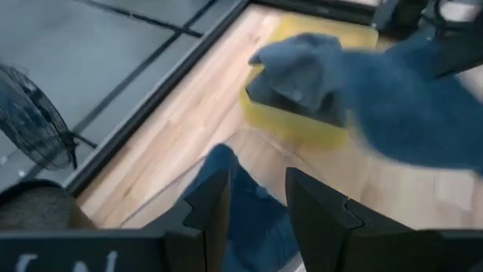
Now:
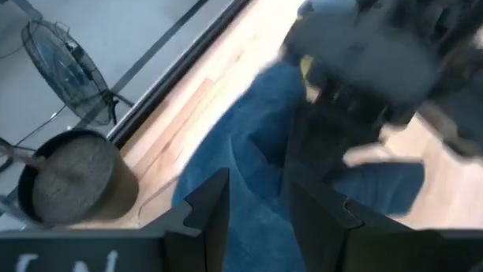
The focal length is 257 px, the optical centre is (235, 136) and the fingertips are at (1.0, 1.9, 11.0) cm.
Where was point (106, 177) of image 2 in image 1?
[62, 227]
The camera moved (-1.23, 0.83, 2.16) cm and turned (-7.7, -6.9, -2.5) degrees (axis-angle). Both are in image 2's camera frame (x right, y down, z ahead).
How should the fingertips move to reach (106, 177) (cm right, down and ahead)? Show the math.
Same point in image 1: (62, 227)
Lens distortion: small
Corrected for the turn = (62, 227) rotated by (7.7, 6.9, 2.5) degrees = (106, 179)
Parallax in y = 179 - 177 = 2 px, too small to triangulate
Estimated depth ~ 30.0 cm
Right of the camera ~ -15.3 cm
Down from the camera ~ 4.8 cm
From the fingertips = (right, down, depth) - fingertips = (-15.3, 4.8, 30.0) - (1.0, 1.9, 11.0) = (-16.3, 2.9, 19.0) cm
If I closed now, would that point be between the fingertips? no
